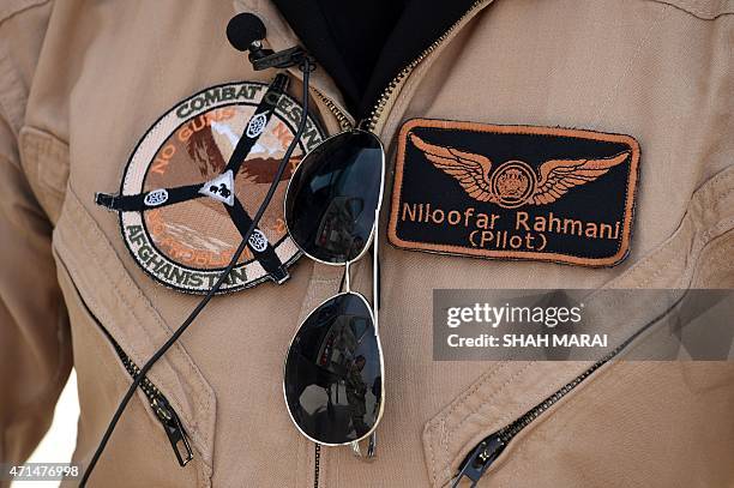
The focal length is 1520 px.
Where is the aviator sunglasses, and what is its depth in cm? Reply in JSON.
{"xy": [346, 315], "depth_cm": 63.0}
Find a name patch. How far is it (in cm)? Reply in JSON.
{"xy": [515, 193], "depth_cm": 64.2}
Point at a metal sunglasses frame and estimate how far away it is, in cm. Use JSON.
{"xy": [348, 291], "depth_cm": 63.6}
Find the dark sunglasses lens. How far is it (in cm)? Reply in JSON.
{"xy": [335, 372], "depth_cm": 62.5}
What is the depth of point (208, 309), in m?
0.677
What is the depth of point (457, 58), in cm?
66.9
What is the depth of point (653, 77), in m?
0.645
